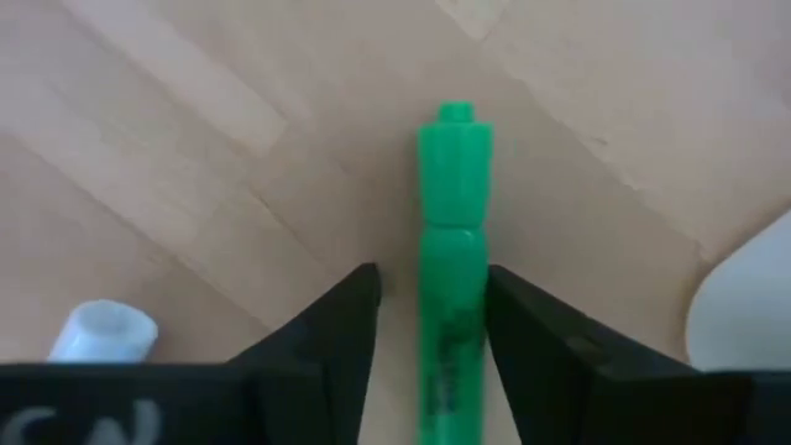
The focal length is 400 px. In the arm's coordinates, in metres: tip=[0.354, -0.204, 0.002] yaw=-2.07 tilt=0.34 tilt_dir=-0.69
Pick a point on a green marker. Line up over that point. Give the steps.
Green marker: pixel (451, 284)
Where the gripper would land: (432, 290)
Gap right in the image ≈ 0.002 m
Gap up in the image ≈ 0.005 m
Image right, in the arm's axes = (cos(yaw), sin(yaw)) = (cos(-2.07), sin(-2.07)) = (-0.479, -0.878)
Image up, in the arm's axes = (-sin(yaw), cos(yaw)) = (0.878, -0.479)
Move = gap right * image right + gap up * image up = 0.002 * (-0.479, -0.878) + 0.005 * (0.878, -0.479) = (0.003, -0.004) m
New position = tip + move = (0.354, -0.204) + (0.003, -0.004) = (0.357, -0.208) m
Length of the move = sqrt(0.003^2 + (-0.004)^2) = 0.005 m
Lined up to begin with (within 0.02 m)? 0.005 < 0.02, so yes
